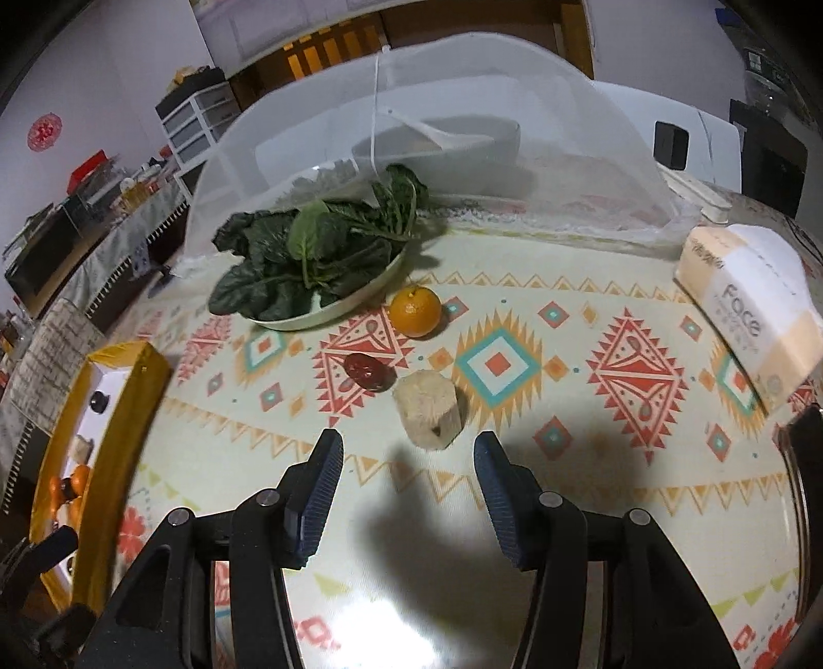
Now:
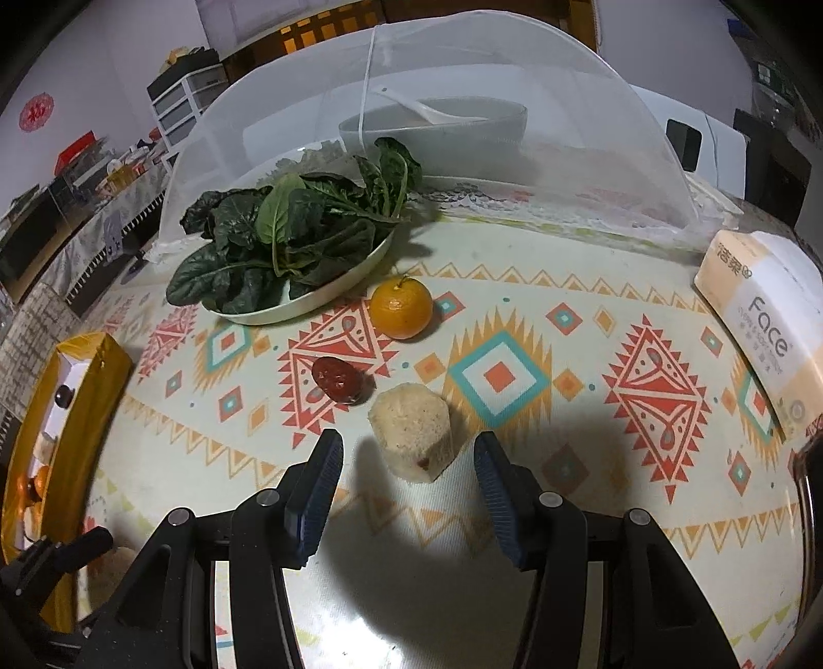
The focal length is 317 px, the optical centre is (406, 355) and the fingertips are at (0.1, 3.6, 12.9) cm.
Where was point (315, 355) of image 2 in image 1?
[344, 353]
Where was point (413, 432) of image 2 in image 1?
[428, 405]
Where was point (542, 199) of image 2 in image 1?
[536, 211]
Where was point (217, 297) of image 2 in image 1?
[254, 307]
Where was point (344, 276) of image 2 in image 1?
[366, 286]
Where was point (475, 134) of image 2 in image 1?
[474, 156]
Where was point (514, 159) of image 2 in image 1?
[511, 175]
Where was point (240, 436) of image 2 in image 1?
[282, 423]
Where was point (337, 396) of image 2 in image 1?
[365, 384]
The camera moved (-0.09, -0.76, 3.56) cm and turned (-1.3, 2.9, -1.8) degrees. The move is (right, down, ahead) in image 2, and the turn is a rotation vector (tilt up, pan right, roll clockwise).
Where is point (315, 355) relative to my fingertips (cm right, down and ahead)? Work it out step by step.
In image 1: (344, 353)
Lens distortion: too large to triangulate
Depth by eye: about 18.2 cm
Right of the camera: about -5.4 cm
Down from the camera: about 0.0 cm
From the fingertips = (right, down, depth) - fingertips = (-5.4, 0.0, 18.2) - (0.1, 3.6, 12.9) = (-5.5, -3.6, 5.3) cm
Between the fingers? no
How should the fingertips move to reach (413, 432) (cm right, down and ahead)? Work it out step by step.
In image 1: (428, 405)
Lens distortion: small
Corrected for the turn = (428, 405) rotated by (1.3, -2.9, 1.8) degrees = (410, 398)
Disparity in y = 398 - 432 = -34 px
Pixels from centre = 398 - 355 = 43 px
Depth = (focal length * move down - pixels from centre * move ahead) / disparity = (317 * (-0.76) - 43 * 3.56) / (-34) = (-240.92 - 153.08) / (-34) = -394 / (-34) = 11.6 cm
Right of the camera = (x - centre x) * depth / focal length = (413 - 406) * 11.6 / 317 = 0.3 cm
Down from the camera = (y - centre y) * depth / focal length = (432 - 355) * 11.6 / 317 = 2.8 cm
From the fingertips = (right, down, depth) - fingertips = (0.3, 2.8, 11.6) - (0.1, 3.6, 12.9) = (0.2, -0.8, -1.3) cm
Between the fingers? maybe
